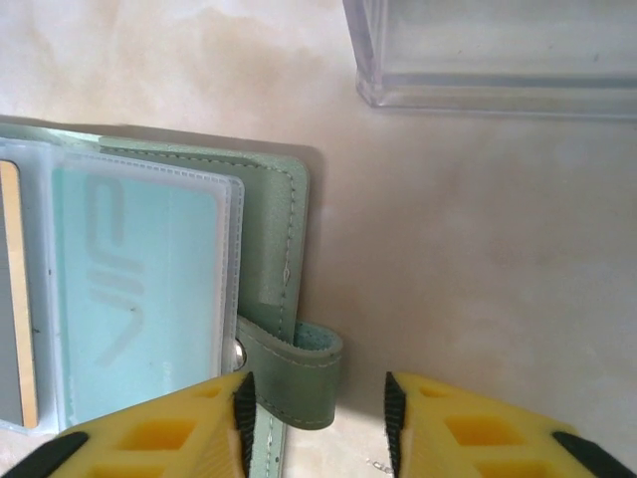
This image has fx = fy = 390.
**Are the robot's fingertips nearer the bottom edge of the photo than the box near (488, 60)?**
yep

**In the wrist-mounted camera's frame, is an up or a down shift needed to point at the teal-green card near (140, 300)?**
up

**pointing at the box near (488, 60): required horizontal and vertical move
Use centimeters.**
right 3.4, up 7.2

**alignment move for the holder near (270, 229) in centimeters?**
left 1.3, up 3.2

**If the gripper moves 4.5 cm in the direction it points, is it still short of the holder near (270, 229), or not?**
nope

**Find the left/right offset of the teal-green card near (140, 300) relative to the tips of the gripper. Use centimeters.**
left 4.9

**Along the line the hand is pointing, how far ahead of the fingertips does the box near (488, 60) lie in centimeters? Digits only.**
1.9

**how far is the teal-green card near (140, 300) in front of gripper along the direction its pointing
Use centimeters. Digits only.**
2.1

